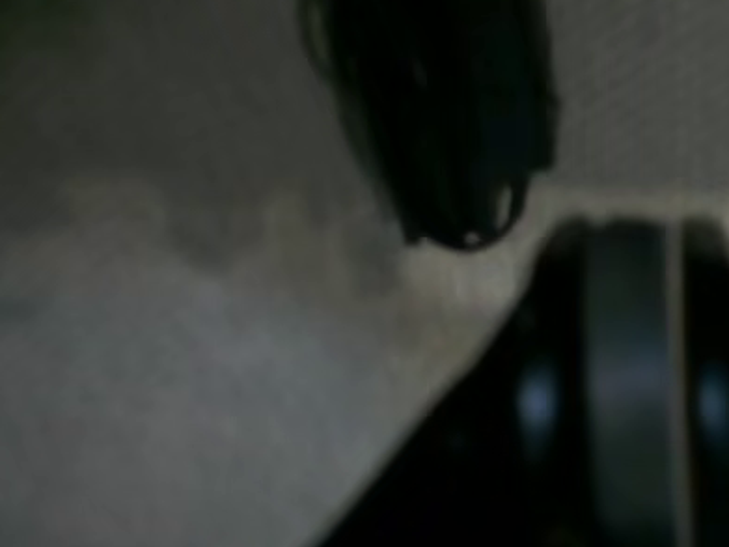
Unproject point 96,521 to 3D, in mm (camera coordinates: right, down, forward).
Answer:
(-237, 233, 1038)

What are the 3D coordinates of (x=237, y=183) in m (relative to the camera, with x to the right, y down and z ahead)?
(-0.080, -0.060, 0.772)

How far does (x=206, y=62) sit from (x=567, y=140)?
9.17 inches

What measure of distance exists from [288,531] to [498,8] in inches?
23.74

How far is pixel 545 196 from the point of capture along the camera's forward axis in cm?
68.9

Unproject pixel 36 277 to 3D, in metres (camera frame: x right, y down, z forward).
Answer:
(-0.229, 0.007, 0.859)

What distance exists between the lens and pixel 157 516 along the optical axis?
1017 millimetres

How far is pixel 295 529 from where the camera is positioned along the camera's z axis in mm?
1001

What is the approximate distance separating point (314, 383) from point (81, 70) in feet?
0.95

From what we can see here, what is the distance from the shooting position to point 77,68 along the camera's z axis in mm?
741

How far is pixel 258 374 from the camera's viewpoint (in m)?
0.89

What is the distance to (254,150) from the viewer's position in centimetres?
75.0

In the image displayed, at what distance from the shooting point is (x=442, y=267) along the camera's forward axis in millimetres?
778

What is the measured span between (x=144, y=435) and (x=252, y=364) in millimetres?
136

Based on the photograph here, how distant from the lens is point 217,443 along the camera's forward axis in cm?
94.6

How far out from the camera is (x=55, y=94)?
757 mm

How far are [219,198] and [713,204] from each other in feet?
1.13

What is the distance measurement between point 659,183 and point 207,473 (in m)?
0.51
